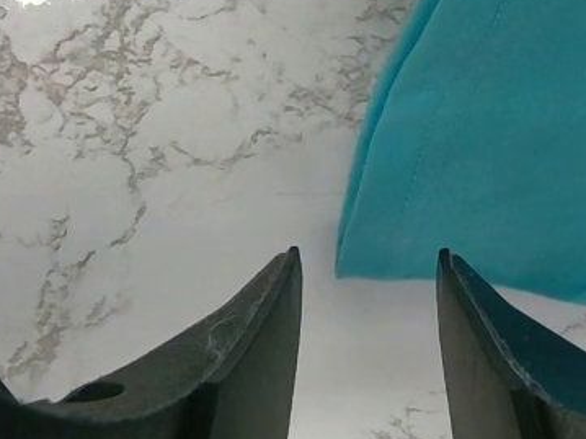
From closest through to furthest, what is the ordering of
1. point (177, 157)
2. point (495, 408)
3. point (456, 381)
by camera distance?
point (495, 408), point (456, 381), point (177, 157)

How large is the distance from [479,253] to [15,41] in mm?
123

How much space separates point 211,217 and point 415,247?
0.054 meters

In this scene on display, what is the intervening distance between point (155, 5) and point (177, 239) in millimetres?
62

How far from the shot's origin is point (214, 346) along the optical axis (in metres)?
0.096

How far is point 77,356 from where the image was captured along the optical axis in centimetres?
20.4

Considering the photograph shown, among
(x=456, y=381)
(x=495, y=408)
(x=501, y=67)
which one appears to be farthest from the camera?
(x=501, y=67)

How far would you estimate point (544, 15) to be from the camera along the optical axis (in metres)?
0.130

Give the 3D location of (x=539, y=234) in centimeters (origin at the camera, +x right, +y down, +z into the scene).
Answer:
(6.5, 0.4, 16.2)

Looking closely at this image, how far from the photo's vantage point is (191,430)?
68 mm

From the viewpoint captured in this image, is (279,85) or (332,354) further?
(332,354)

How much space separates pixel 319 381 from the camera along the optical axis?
0.663 feet

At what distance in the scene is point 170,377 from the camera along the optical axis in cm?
8.6

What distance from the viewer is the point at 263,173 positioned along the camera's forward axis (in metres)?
0.161

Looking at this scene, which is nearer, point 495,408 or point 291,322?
point 495,408

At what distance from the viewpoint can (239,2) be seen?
0.450 feet

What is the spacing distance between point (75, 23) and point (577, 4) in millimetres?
109

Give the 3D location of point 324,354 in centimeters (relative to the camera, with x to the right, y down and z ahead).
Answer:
(1.0, 4.1, 19.5)

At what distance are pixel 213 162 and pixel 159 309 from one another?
53 mm

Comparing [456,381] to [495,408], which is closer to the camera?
[495,408]

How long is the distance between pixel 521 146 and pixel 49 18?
11.1cm

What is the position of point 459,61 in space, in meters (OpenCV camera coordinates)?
(0.037, -0.035, 0.138)

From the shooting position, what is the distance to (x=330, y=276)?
17.8cm
